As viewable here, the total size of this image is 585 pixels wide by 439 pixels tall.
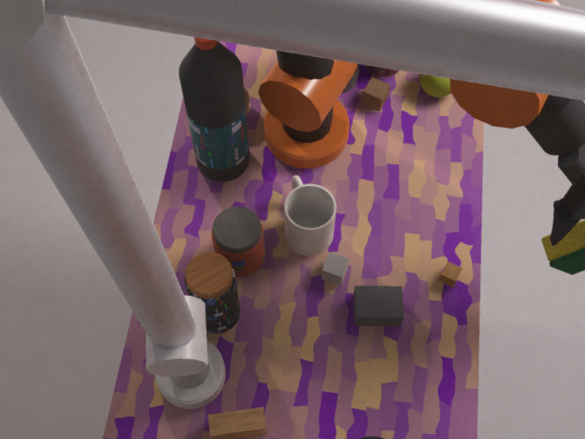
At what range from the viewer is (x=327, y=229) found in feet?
3.752

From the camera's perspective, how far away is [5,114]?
7.399 ft

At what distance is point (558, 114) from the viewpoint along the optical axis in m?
0.908

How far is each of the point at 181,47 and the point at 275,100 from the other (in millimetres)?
1298

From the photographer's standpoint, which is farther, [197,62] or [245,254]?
[245,254]

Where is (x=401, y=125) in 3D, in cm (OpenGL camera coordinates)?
(18.5, 15.9, -131.7)

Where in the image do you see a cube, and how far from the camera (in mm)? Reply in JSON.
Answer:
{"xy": [335, 268], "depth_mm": 1161}

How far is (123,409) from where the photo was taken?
1097mm

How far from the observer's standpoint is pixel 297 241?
117.2cm

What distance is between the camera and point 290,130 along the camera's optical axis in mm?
1243

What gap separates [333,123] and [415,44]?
0.823 meters

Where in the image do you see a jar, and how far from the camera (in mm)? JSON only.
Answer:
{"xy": [214, 290], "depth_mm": 1017}

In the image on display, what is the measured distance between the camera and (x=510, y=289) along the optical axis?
2.012 meters

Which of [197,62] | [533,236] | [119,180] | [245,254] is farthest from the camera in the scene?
[533,236]

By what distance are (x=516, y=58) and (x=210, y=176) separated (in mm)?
828

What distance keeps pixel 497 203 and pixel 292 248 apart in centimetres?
108.0

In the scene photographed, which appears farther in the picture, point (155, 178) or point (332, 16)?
point (155, 178)

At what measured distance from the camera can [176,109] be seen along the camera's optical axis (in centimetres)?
226.5

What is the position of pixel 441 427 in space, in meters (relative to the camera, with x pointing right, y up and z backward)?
(0.208, -0.291, -1.087)

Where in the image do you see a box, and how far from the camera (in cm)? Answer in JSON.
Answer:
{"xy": [378, 306], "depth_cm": 112.7}
